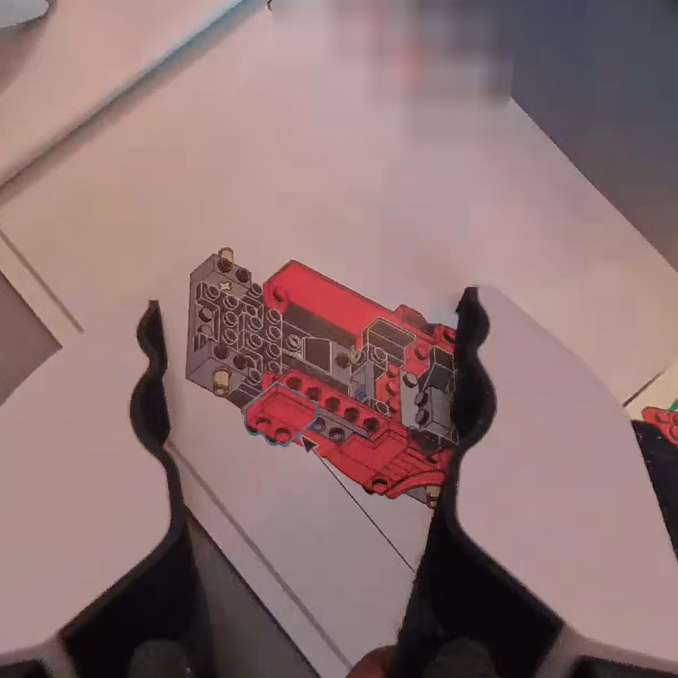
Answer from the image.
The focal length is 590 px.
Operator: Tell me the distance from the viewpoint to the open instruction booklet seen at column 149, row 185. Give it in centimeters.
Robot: around 14.8 cm
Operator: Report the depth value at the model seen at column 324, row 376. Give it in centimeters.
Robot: around 14.4 cm
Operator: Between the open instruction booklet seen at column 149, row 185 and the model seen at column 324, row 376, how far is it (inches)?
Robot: around 2.6 in
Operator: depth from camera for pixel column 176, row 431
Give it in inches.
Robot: around 5.6 in
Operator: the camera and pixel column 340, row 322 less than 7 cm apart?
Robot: no
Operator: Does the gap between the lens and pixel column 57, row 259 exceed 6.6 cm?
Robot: yes
